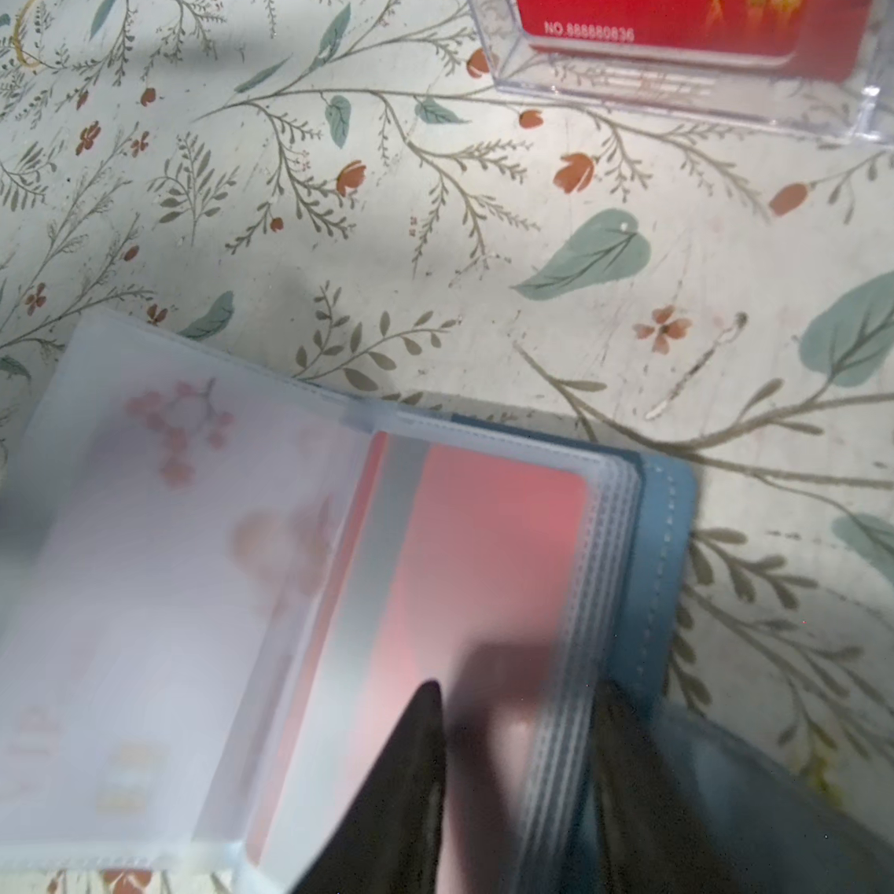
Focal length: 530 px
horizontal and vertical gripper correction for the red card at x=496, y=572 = Left: 0.4 centimetres, up: 1.5 centimetres.
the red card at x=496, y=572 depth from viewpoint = 10.2 centimetres.
